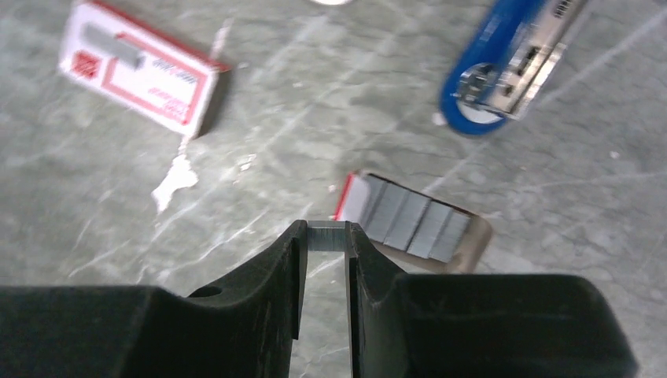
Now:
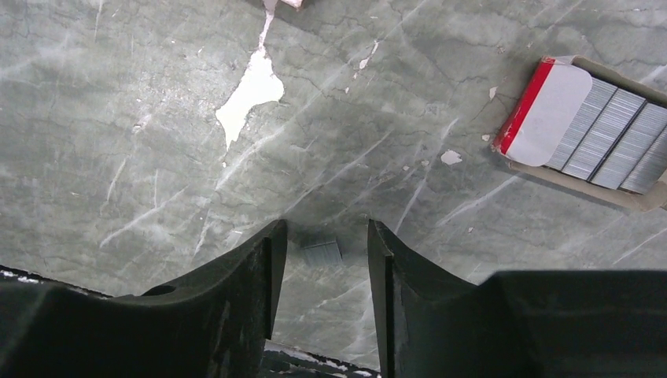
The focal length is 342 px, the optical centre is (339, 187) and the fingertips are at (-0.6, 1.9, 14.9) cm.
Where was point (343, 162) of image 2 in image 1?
[237, 228]
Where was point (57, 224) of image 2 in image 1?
[41, 259]
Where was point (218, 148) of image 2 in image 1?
[153, 214]
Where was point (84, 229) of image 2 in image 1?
[59, 264]
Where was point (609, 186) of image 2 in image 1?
[421, 256]
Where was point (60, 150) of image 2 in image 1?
[50, 209]
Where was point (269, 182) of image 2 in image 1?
[188, 238]
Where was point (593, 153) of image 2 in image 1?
[403, 233]
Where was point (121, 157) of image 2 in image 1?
[89, 216]
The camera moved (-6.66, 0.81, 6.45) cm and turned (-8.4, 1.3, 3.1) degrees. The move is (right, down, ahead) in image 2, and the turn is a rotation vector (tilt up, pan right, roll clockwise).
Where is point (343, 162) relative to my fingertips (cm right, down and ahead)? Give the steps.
Match in image 1: (237, 228)
Lens distortion: small
Without the rotation = (237, 228) rotated by (8.4, -1.3, -3.1) degrees = (230, 183)
Parallax in x = 230 - 343 = -113 px
Pixels from centre = 230 - 339 = -109 px
Depth = (focal length × move right - pixels from centre × move ahead) / parallax = (342 × (-6.66) - (-109) × 6.45) / (-113) = (-2277.72 - (-703.05)) / (-113) = -1574.67 / (-113) = 13.9 cm
Right of the camera = (x - centre x) × depth / focal length = (343 - 339) × 13.9 / 342 = 0.2 cm
Down from the camera = (y - centre y) × depth / focal length = (162 - 187) × 13.9 / 342 = -1.0 cm
Offset = (right, down, depth) - fingertips = (0.2, -1.0, 13.9) - (-0.6, 1.9, 14.9) = (0.8, -2.9, -1.0) cm
Is that point where the fingertips would close? no
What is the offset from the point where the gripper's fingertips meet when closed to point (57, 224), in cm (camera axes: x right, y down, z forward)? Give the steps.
Match in image 1: (41, 259)
Lens distortion: small, but the shift is too small to rely on once the turn is undone
Depth ≈ 15.0 cm
Right of the camera ≈ -12.5 cm
Down from the camera ≈ 1.7 cm
Offset = (right, down, depth) - fingertips = (-12.5, 1.7, 15.0) - (-0.6, 1.9, 14.9) = (-11.9, -0.2, 0.1) cm
Is that point where the fingertips would close? no
